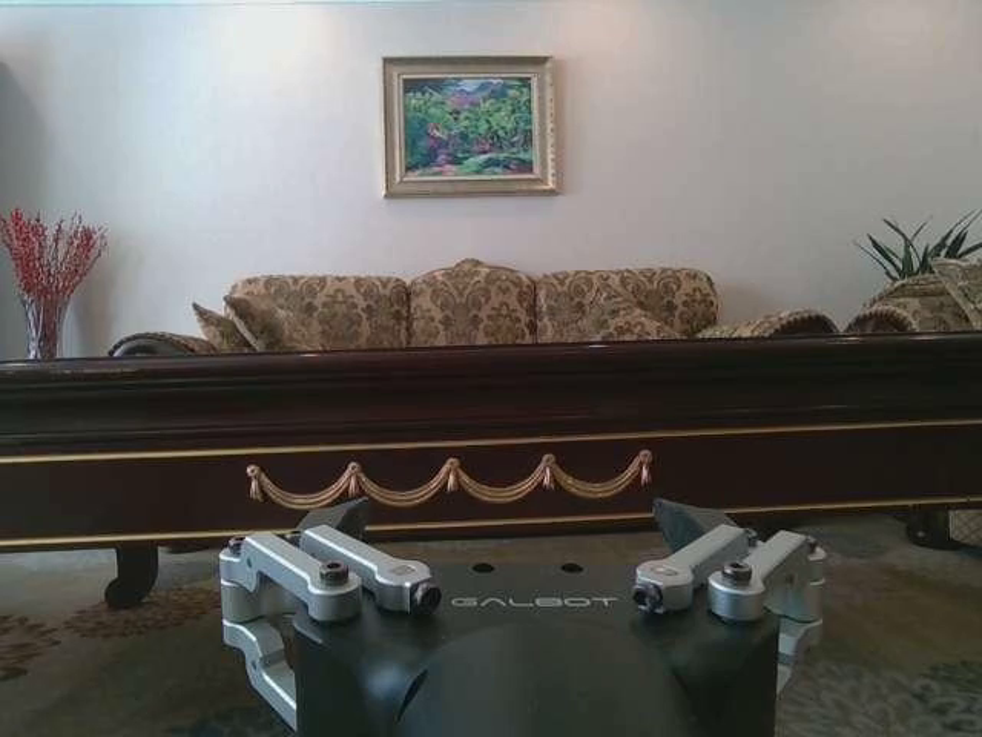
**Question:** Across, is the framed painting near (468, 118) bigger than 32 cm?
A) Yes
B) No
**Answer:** A

